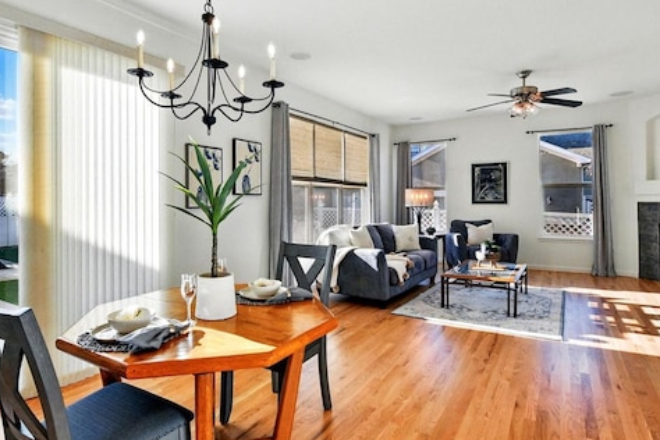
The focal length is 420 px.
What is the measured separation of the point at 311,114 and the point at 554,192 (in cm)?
439

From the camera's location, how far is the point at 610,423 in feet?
8.06

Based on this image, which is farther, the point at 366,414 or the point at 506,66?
the point at 506,66

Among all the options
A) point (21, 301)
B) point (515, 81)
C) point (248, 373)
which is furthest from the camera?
point (515, 81)

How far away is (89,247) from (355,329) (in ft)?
7.87

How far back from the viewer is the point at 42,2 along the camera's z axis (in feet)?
7.82

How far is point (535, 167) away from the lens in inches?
285

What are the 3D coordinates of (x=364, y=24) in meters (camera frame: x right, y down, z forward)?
(0.27, -1.61, 3.40)

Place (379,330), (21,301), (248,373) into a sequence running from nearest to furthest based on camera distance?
(21,301) < (248,373) < (379,330)

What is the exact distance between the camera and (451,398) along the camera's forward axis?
8.83 ft

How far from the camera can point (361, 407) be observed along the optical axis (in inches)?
99.8

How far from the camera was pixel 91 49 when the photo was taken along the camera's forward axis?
2.69m

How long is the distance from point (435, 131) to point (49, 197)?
678cm

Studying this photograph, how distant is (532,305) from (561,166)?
3293 mm

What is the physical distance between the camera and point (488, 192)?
759cm

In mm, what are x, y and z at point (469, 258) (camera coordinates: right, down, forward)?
(2102, 566, 6709)

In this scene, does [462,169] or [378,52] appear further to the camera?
[462,169]

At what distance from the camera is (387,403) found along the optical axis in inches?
102

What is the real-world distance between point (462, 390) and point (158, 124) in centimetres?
287

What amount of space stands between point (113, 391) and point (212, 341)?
46cm

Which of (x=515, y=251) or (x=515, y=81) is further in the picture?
(x=515, y=251)

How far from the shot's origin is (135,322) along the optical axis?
151 centimetres

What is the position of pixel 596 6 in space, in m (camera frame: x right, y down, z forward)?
(1.97, -1.60, 3.25)
